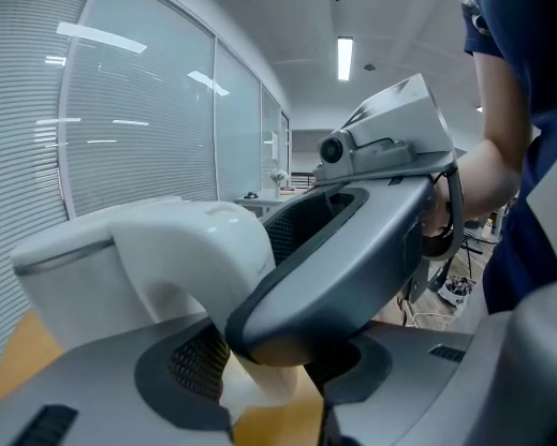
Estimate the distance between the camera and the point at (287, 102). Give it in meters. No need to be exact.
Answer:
3.1 m
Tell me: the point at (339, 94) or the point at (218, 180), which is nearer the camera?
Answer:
the point at (218, 180)
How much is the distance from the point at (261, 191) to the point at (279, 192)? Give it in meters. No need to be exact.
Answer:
0.4 m
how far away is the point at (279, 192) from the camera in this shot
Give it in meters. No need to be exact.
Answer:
1.6 m
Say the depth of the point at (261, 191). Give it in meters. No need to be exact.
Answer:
2.0 m
